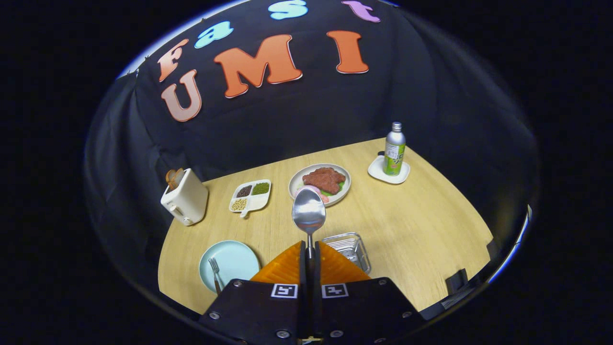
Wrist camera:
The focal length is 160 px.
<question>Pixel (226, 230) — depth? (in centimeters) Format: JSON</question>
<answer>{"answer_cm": 46.3}</answer>
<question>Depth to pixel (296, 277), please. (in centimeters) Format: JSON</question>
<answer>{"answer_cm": 7.9}</answer>
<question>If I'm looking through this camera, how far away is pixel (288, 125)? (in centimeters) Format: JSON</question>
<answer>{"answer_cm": 71.3}</answer>
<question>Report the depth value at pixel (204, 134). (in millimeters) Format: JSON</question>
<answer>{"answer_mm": 708}</answer>
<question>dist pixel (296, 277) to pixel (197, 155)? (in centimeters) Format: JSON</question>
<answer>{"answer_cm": 103.7}</answer>
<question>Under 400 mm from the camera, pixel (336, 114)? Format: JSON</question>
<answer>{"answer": false}</answer>
